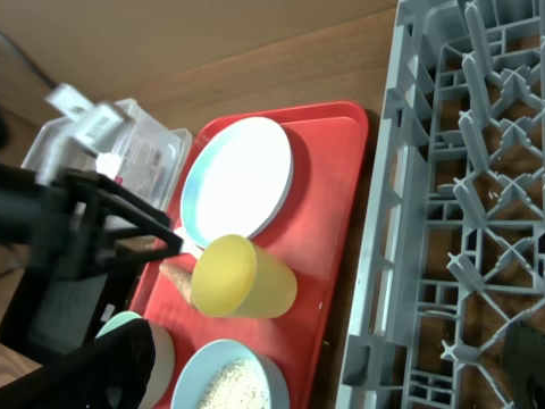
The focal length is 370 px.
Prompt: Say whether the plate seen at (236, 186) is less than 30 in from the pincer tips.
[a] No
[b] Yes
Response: b

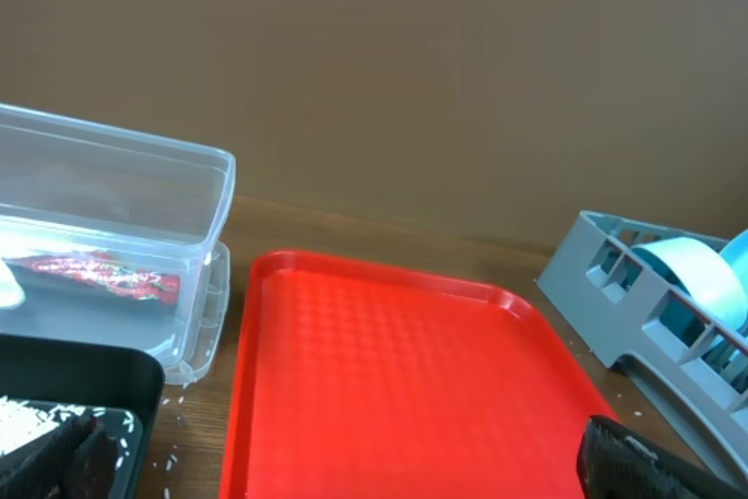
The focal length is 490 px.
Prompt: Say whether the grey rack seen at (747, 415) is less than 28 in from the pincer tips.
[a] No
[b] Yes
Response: b

